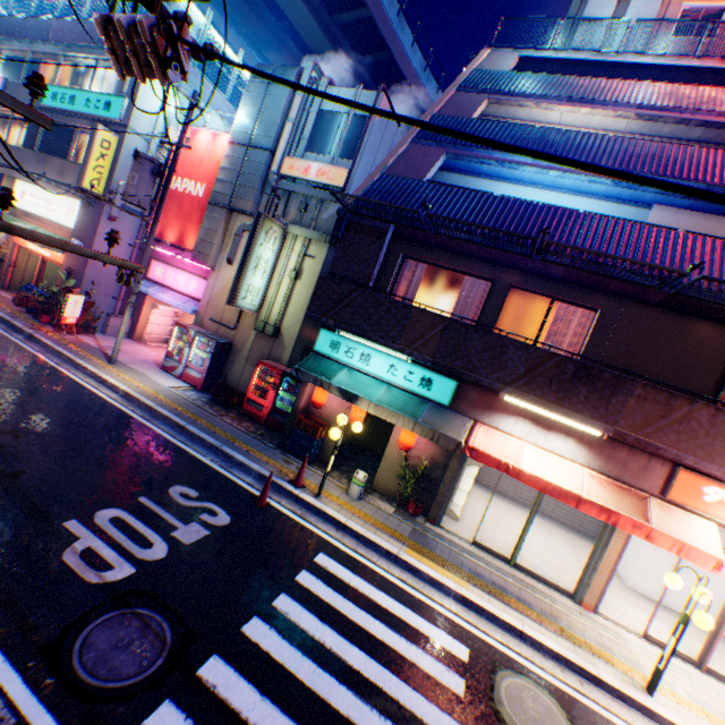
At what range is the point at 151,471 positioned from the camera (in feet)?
26.6

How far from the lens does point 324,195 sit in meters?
13.0

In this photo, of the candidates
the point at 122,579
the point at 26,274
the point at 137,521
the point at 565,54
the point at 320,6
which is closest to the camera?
the point at 122,579

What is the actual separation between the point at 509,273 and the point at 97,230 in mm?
16281

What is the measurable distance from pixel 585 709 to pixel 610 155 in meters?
12.4

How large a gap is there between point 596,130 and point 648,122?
149 centimetres

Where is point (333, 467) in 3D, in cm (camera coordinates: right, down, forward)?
(-92, 334, 1156)

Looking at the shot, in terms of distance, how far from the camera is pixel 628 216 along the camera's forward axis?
1016cm

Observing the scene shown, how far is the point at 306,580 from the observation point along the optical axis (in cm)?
661

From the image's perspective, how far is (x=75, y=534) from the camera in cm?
577

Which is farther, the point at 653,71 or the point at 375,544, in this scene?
the point at 653,71

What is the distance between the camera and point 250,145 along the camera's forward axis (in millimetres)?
14203

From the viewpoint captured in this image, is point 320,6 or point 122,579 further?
point 320,6

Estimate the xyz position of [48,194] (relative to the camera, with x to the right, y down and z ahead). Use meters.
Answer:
(-14.51, -7.77, 16.73)

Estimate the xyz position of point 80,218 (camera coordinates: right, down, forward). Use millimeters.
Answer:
(-12128, -6222, 15617)

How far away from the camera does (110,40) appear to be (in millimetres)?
3414

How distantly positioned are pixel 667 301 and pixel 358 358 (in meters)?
7.37

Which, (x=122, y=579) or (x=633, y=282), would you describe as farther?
(x=633, y=282)

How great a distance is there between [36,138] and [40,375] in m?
15.4

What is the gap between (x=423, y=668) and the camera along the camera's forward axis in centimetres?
568

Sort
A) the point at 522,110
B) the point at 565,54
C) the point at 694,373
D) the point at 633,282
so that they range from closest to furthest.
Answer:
the point at 633,282, the point at 694,373, the point at 522,110, the point at 565,54

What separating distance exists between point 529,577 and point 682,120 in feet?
44.8

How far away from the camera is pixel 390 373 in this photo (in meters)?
10.2
